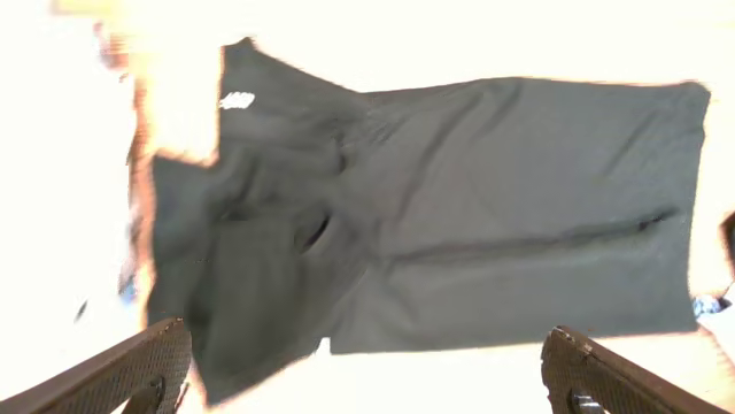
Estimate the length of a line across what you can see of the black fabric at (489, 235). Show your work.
Actual size ≈ 60.1 cm
Endpoints: (157, 217), (686, 247)
Size in the image = sqrt((686 - 157)^2 + (247 - 217)^2) = 530 px
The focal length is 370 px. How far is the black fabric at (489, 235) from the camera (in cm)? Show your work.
Distance = focal length * actual size / size in the image = 370 * 60.1 / 530 = 42.0 cm
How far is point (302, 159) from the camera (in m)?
0.38
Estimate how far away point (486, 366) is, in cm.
42.5
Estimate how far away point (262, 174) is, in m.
0.38
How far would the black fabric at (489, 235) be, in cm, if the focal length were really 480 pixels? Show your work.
Distance = focal length * actual size / size in the image = 480 * 60.1 / 530 = 54.4 cm
